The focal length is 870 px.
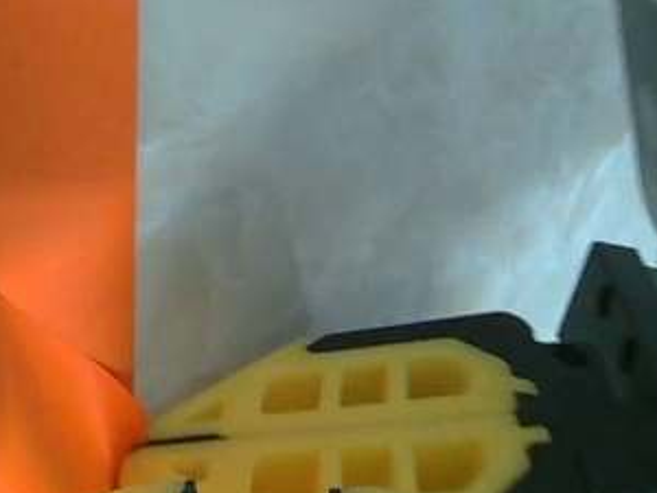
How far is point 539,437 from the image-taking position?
0.419 feet

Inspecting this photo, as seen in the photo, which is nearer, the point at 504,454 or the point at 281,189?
the point at 504,454

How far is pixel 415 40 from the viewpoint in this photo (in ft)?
0.606

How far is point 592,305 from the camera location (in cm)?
16.6

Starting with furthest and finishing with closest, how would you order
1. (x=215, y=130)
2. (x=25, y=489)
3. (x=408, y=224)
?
1. (x=408, y=224)
2. (x=215, y=130)
3. (x=25, y=489)

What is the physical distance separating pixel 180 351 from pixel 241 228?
2.4 cm

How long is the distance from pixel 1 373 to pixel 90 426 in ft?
0.069

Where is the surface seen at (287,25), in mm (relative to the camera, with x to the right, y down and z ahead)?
(-7, -39, 152)

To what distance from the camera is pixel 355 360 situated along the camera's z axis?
149 mm

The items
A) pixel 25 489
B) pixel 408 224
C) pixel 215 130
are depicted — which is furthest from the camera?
pixel 408 224

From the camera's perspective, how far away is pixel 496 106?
0.218 meters

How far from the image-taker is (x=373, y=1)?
0.171 meters

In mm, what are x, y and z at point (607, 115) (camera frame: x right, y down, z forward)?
(87, -41, 276)

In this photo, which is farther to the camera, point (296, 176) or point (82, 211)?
point (296, 176)

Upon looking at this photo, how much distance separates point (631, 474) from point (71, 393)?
80mm

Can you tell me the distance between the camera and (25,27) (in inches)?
4.36

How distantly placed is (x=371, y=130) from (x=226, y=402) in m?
0.066

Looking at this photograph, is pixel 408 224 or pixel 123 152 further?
pixel 408 224

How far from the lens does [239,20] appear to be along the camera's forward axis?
14.3 cm

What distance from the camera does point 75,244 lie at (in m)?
0.125

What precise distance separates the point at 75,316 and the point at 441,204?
105 mm

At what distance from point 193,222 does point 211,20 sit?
34mm

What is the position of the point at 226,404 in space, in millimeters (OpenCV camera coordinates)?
(-17, 26, 144)
